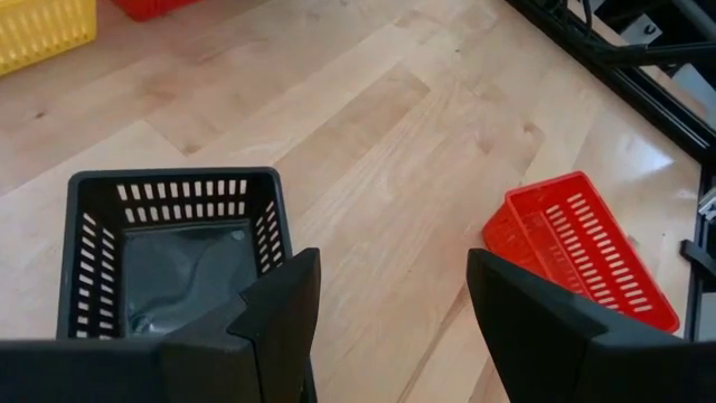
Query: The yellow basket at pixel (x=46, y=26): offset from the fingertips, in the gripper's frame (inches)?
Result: 8.9 inches to the left; 3.4 inches up; 6.9 inches forward
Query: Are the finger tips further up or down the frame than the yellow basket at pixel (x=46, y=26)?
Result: down
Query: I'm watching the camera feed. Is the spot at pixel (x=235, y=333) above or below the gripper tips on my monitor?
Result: below
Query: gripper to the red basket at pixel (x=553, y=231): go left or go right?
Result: right
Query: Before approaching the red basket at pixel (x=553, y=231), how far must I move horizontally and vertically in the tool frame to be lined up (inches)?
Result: 7.3 inches to the right; 3.7 inches down
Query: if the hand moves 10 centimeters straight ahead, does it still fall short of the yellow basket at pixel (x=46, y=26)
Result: yep
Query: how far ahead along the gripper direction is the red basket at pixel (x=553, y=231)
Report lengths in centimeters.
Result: 24.1 centimeters
